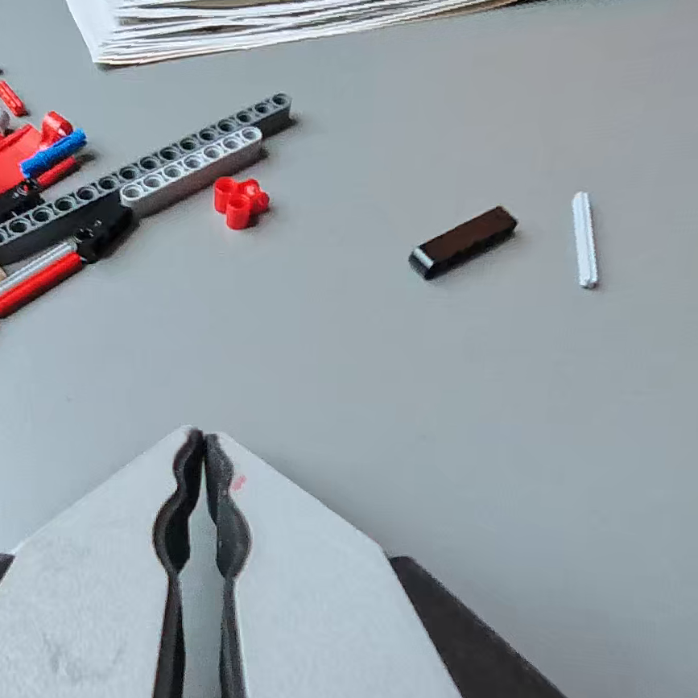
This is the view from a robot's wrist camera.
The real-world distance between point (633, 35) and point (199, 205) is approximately 8.0 in.
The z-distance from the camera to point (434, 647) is 3.1 in.
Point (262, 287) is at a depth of 8.2 in.
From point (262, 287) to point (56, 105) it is 4.3 in.
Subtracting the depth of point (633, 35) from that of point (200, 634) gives -7.6 in.
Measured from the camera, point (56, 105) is 9.4 in away.
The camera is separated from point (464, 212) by 9.7 in.
